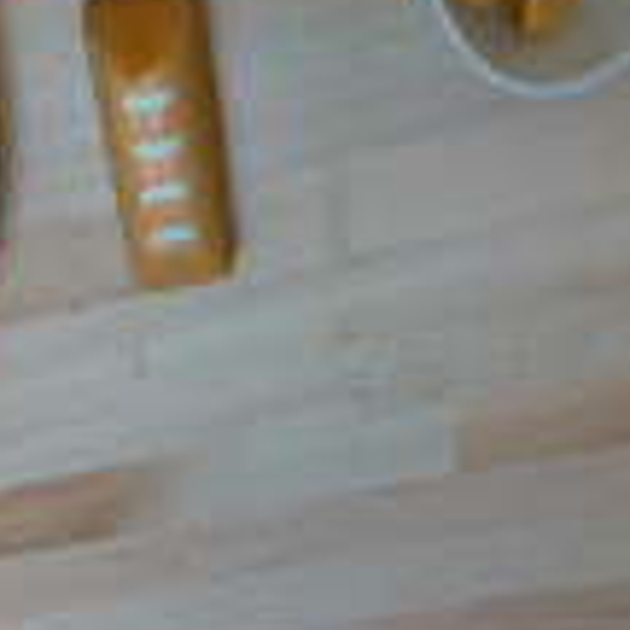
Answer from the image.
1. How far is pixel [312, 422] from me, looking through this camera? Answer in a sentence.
I'd say 39.0 centimetres.
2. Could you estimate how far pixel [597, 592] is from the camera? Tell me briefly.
Looks like 43.4 centimetres.
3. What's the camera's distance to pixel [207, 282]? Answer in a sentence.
Its depth is about 34.5 centimetres.
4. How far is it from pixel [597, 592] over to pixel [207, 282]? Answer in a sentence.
That's roughly 27.3 centimetres.
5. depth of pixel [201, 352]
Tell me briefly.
Maybe 37.5 centimetres.
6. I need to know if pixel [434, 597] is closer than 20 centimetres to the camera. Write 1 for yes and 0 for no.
0
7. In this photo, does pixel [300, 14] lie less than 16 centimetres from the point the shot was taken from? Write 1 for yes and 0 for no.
0
